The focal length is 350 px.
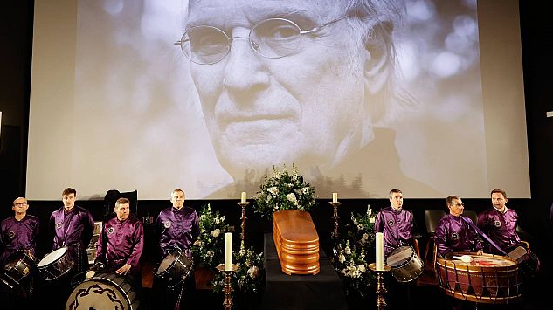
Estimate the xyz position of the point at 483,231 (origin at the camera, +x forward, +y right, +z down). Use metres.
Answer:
(5.13, 3.03, 1.12)

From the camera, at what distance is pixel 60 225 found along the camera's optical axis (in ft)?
17.1

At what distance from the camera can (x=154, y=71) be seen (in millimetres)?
6990

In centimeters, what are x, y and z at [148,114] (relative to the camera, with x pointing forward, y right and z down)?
(689, -248, -78)

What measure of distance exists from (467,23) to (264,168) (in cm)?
489

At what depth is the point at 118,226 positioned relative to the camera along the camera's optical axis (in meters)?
4.62

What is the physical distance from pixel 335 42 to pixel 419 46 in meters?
1.64

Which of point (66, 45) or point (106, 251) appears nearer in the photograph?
point (106, 251)

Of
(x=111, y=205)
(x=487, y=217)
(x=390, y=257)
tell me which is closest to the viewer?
(x=390, y=257)

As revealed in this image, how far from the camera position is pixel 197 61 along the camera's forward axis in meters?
7.00

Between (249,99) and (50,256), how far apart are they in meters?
4.09

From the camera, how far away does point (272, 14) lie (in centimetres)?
694

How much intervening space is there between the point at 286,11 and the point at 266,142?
2.58 meters

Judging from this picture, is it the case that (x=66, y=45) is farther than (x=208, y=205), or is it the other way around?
(x=66, y=45)

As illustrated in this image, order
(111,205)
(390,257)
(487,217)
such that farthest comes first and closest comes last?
(111,205) > (487,217) > (390,257)

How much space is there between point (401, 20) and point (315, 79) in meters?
2.03

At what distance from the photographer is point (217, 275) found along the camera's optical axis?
501 cm

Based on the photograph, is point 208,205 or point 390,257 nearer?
point 390,257

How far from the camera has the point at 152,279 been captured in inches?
222

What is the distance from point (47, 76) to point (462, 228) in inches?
305

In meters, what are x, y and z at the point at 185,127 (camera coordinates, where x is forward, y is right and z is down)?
(6.89, -1.76, -0.52)

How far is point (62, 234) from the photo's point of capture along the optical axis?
17.0ft

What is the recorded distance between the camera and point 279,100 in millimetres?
6857
